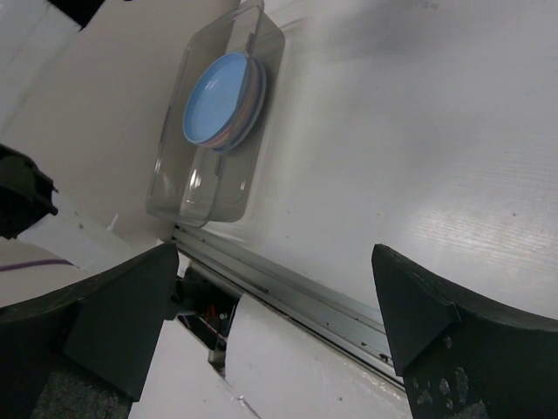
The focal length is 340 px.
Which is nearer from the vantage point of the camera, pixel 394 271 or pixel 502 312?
pixel 502 312

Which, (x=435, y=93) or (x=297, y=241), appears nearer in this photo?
(x=435, y=93)

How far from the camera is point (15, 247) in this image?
68.9 cm

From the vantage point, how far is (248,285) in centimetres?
58.5

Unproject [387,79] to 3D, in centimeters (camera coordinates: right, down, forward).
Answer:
(13.4, -16.8, 45.1)

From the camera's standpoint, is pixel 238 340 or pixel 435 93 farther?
pixel 238 340

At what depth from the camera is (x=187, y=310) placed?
60.4 cm

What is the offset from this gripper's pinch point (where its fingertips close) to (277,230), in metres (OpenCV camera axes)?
(-0.009, 0.018, 0.401)

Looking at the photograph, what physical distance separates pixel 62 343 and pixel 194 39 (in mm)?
829

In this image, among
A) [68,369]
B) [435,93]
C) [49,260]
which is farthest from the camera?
[49,260]

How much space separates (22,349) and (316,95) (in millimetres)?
535

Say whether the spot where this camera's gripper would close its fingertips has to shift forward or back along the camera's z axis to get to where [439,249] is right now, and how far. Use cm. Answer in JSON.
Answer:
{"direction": "forward", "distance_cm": 20.5}

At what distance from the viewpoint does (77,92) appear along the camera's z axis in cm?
72.1

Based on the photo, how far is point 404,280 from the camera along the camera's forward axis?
4.24 inches

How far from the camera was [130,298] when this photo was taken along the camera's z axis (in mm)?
105

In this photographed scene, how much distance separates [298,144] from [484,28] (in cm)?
28.7

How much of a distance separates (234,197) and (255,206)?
4.1cm

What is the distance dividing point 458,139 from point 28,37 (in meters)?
0.420

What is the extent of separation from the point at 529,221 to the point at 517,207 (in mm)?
16

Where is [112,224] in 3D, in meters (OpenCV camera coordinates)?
(-0.413, 0.042, 0.803)

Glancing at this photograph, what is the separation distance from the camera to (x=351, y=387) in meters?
0.387

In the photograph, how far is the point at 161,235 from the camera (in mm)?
880

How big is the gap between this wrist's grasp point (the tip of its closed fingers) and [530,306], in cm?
26.2

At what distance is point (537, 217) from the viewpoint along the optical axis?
29.6 centimetres

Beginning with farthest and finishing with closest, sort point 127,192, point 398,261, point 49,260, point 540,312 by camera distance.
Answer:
point 127,192, point 49,260, point 540,312, point 398,261

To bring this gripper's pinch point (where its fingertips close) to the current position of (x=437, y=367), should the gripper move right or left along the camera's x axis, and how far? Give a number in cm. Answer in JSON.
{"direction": "right", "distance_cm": 4.4}

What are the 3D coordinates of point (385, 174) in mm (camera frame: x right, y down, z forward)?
(122, -41, 422)
